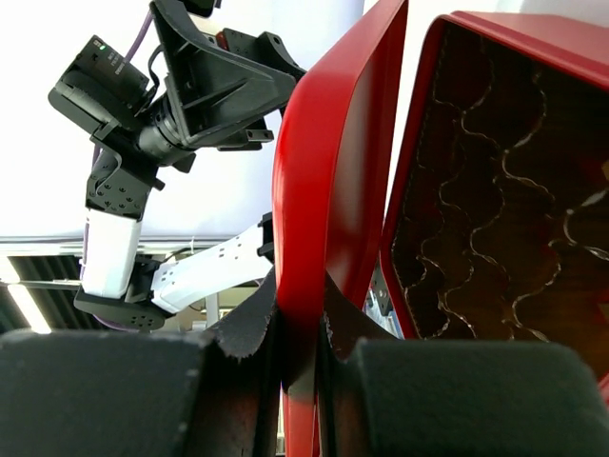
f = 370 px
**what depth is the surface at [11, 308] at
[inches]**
Estimated at 118.0 inches.

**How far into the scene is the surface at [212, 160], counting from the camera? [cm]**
77.8 centimeters, roughly.

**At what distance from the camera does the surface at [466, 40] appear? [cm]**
That's 19.3 centimeters.

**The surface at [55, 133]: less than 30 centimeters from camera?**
No

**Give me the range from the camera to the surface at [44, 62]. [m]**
The surface at [44, 62] sits about 0.688 meters away.

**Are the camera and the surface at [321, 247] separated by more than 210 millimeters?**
No

